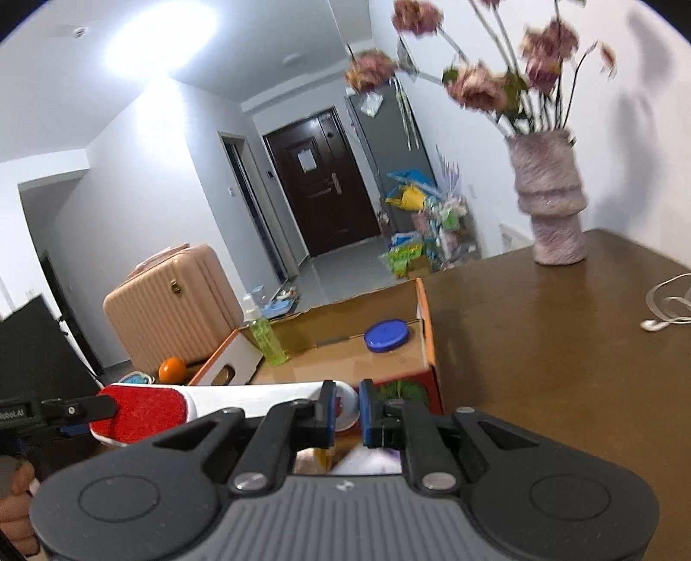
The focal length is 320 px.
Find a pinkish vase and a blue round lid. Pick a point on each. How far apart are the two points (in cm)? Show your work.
Pinkish vase: pixel (548, 178), depth ≈ 40.7 cm
Blue round lid: pixel (387, 335), depth ≈ 45.6 cm
Difference in the image plane ≈ 36.2 cm
Depth difference = 45.6 − 40.7 = 4.9 cm
Total distance = √(difference in the image plane² + depth difference²) = √(36.2² + 4.9²) = 36.5 cm
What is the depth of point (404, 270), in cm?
282.7
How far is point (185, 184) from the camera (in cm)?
250.6
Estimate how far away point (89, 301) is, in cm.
312.2
